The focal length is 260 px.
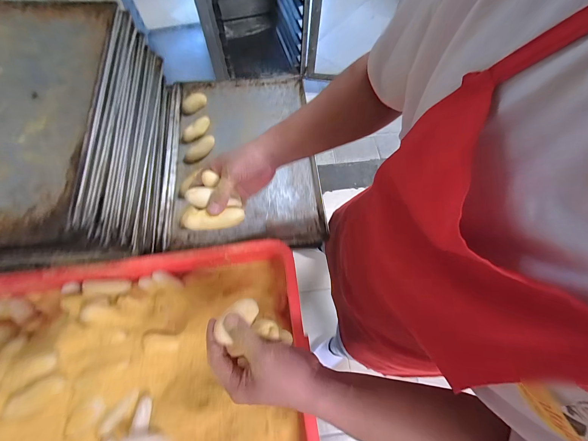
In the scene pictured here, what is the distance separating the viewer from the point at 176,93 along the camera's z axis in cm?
67.0

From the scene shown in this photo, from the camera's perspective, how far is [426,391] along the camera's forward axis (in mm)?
305

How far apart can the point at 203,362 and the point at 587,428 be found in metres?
0.44

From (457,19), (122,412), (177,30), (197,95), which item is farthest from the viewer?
(177,30)

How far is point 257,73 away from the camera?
1.88m

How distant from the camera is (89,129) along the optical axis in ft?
1.25

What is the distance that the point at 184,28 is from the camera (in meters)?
2.03

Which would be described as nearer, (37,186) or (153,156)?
(37,186)

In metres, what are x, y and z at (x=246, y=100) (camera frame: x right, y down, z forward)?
(-0.121, -0.310, 0.680)

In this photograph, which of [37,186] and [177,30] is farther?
[177,30]

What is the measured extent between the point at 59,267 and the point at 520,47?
2.046ft

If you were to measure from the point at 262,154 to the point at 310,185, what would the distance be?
21.6 centimetres

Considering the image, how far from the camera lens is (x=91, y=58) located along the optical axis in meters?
0.44

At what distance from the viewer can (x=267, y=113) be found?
0.67 meters

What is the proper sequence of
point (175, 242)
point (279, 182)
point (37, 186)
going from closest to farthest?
1. point (37, 186)
2. point (175, 242)
3. point (279, 182)

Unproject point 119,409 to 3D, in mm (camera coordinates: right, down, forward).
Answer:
(-255, 276, 386)

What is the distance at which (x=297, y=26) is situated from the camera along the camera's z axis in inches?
62.37

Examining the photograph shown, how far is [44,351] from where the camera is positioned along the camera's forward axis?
0.40 meters

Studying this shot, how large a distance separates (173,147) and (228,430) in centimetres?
57.1

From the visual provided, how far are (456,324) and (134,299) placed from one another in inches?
19.73

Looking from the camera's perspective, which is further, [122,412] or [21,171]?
[122,412]

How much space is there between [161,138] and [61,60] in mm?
208

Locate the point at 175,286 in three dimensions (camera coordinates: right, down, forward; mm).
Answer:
(-220, 123, 489)
